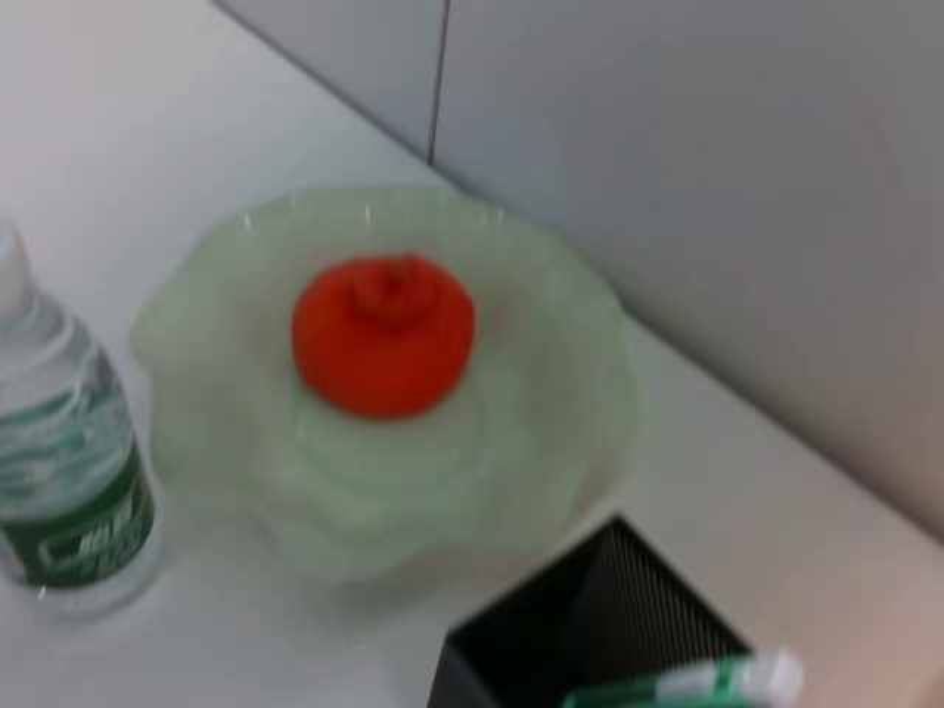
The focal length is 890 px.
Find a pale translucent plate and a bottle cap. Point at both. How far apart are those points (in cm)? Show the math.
Pale translucent plate: pixel (351, 493), depth ≈ 40.2 cm
Bottle cap: pixel (15, 264), depth ≈ 23.9 cm
Difference across the image ≈ 10.8 cm
Depth difference = 40.2 − 23.9 = 16.3 cm
Distance = √(difference across the image² + depth difference²) = √(10.8² + 16.3²) = 19.6 cm
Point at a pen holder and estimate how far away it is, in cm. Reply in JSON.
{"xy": [608, 615], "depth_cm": 31.4}
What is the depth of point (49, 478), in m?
0.284
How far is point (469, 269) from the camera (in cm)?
46.4
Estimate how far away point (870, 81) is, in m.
0.348
